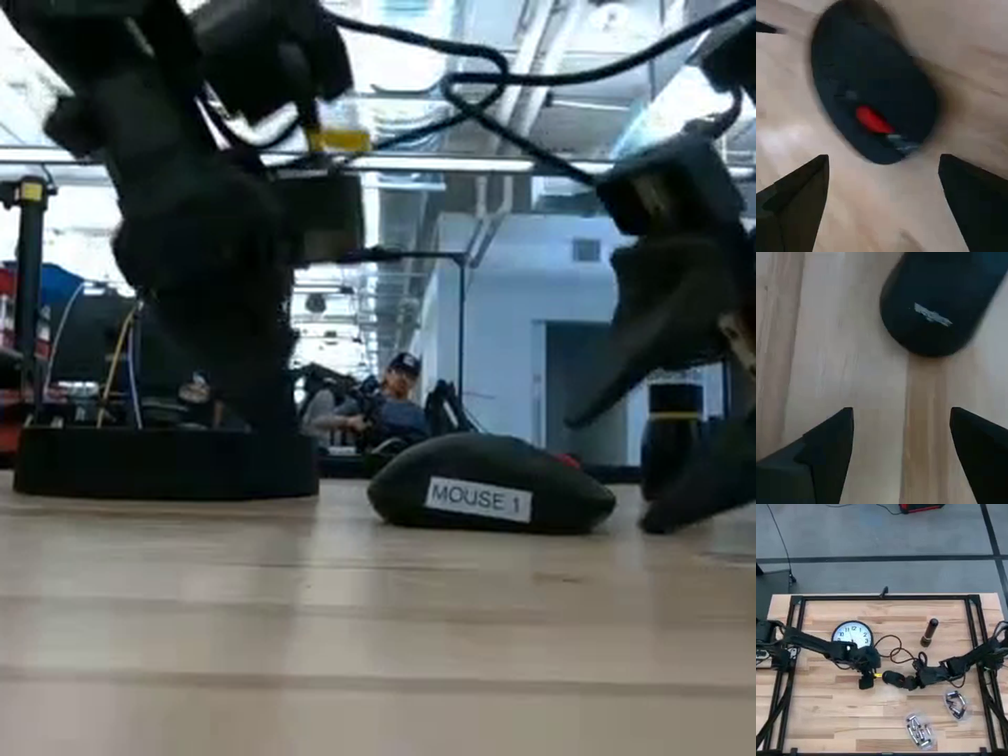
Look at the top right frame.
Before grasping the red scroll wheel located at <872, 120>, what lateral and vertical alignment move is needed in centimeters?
0.6 centimeters left, 1.8 centimeters up
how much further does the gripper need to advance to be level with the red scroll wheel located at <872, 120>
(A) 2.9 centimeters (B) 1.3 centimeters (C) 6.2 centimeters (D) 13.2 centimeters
(B)
